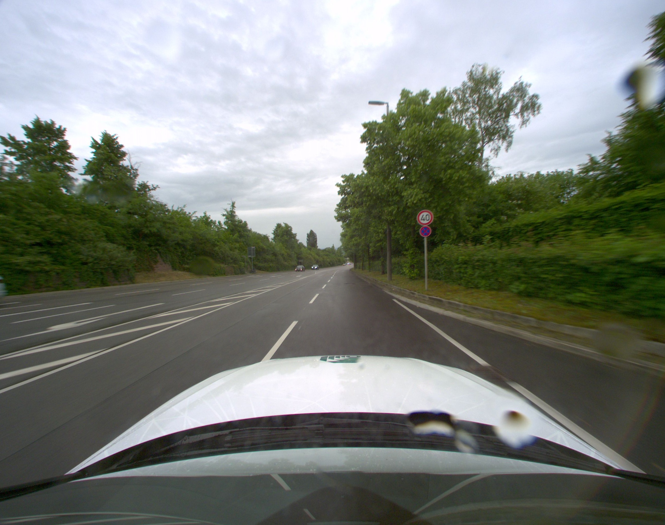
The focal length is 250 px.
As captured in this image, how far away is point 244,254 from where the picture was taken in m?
43.0

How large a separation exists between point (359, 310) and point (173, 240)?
89.0 feet

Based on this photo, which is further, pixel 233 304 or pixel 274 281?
pixel 274 281

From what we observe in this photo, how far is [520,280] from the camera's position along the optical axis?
6297 millimetres

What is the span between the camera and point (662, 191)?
6.18m

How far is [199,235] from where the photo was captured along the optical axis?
3155cm

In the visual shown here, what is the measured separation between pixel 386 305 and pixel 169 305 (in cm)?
832

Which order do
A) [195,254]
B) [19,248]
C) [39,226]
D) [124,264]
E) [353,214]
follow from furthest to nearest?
[195,254] > [353,214] > [124,264] > [39,226] > [19,248]

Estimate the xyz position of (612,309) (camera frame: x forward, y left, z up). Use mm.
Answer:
(4244, -4693, -810)

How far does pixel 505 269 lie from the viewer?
6738 millimetres

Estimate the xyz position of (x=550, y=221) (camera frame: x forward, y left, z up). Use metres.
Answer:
(9.41, -8.05, 1.48)

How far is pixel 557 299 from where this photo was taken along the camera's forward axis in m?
5.16

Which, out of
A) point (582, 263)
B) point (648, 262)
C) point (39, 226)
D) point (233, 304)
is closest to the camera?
point (648, 262)

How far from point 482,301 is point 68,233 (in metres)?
22.4

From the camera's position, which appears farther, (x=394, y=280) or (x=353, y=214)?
(x=353, y=214)

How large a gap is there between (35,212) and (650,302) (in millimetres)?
24212

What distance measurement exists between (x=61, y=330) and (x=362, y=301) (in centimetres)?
862

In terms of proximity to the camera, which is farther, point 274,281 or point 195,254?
point 195,254

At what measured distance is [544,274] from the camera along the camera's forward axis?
5.30 m

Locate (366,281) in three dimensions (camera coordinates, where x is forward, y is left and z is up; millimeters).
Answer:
(20982, -2494, -1737)

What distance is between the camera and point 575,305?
4827mm

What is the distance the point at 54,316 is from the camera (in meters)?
7.83

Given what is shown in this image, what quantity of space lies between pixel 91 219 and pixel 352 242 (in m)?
23.7
